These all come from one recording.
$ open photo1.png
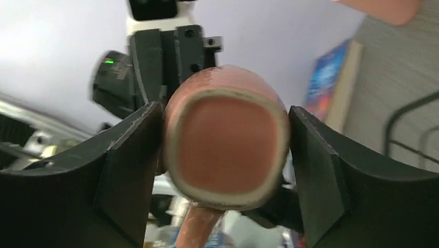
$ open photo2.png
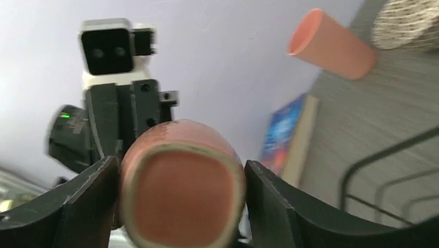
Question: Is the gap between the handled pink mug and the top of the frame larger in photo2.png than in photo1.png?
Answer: Yes

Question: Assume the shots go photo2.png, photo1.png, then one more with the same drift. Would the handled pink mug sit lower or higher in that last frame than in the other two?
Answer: Higher

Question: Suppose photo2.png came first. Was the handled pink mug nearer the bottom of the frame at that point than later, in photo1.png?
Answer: Yes

